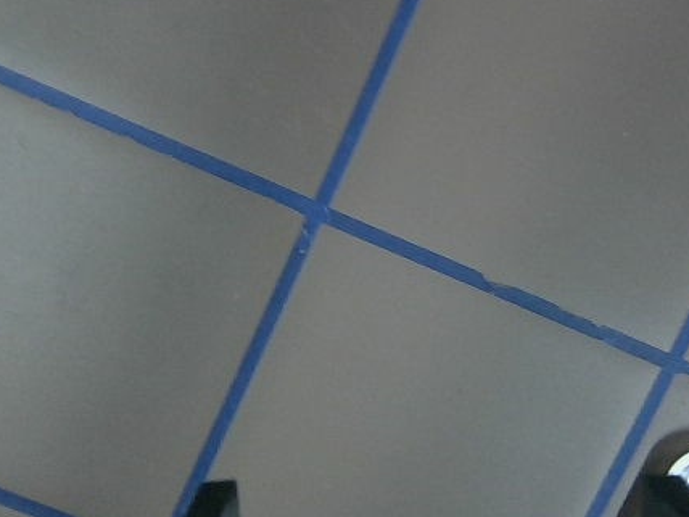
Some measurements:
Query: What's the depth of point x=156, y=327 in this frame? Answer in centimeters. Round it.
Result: 45 centimeters.
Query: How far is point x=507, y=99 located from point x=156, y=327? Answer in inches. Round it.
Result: 10 inches.
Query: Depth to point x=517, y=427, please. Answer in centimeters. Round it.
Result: 46 centimeters.
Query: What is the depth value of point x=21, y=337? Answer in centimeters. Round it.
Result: 46 centimeters.
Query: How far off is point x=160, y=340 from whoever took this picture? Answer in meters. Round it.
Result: 0.46 meters.
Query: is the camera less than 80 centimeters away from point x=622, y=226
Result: Yes.
